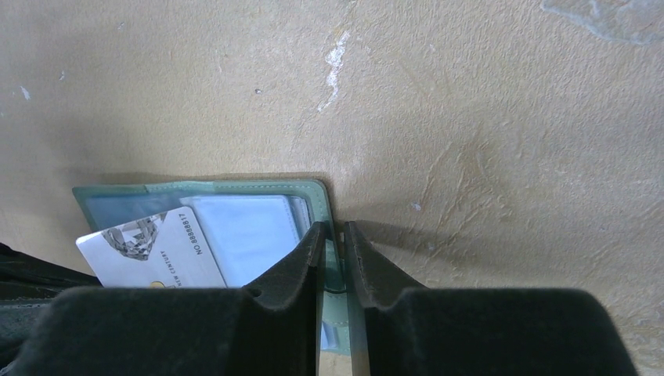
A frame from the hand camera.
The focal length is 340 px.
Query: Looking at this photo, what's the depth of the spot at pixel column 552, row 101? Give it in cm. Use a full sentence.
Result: From the viewpoint of this photo, the spot at pixel column 552, row 101 is 10.5 cm away.
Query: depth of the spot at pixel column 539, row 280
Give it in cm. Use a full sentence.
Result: The spot at pixel column 539, row 280 has a depth from the camera of 13.2 cm.
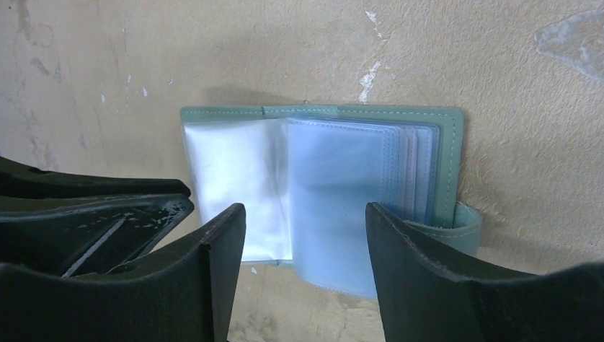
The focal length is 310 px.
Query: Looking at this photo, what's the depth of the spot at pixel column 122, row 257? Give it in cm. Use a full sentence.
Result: From the viewpoint of this photo, the spot at pixel column 122, row 257 is 17.6 cm away.
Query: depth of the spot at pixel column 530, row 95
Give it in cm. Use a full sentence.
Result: The spot at pixel column 530, row 95 has a depth from the camera of 11.4 cm.
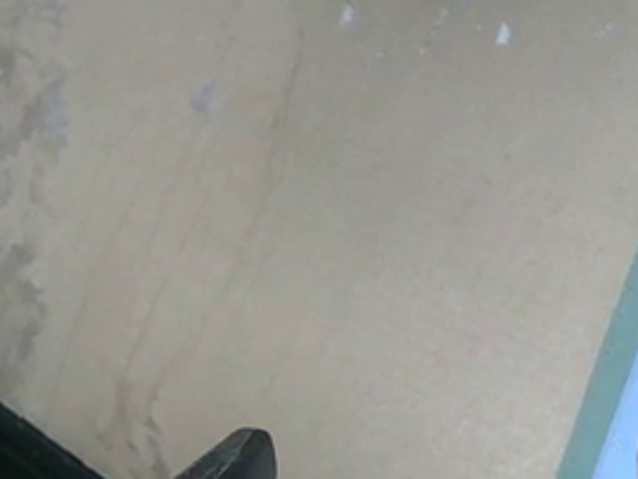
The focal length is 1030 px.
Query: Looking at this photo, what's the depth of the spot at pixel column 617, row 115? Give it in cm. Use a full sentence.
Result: From the viewpoint of this photo, the spot at pixel column 617, row 115 is 30.4 cm away.
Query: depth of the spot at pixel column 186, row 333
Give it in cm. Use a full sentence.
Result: The spot at pixel column 186, row 333 has a depth from the camera of 44.5 cm.
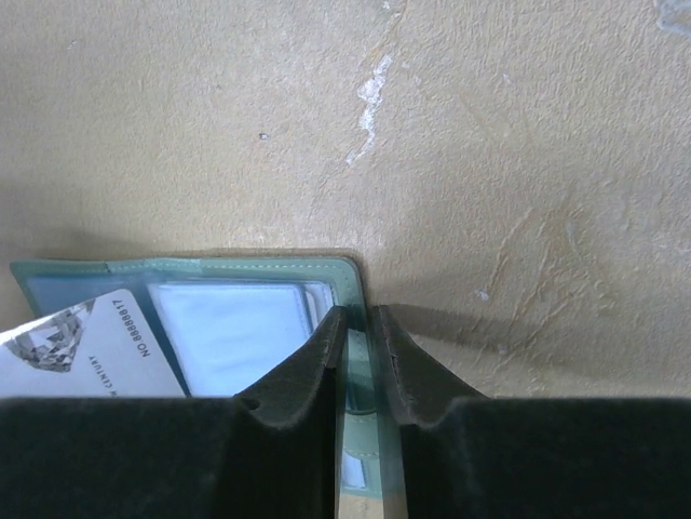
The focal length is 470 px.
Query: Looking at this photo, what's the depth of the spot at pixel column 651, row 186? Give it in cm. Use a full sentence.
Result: From the viewpoint of this photo, the spot at pixel column 651, row 186 is 10.7 cm away.
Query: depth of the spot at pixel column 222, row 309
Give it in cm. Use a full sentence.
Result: The spot at pixel column 222, row 309 has a depth from the camera of 16.7 cm.
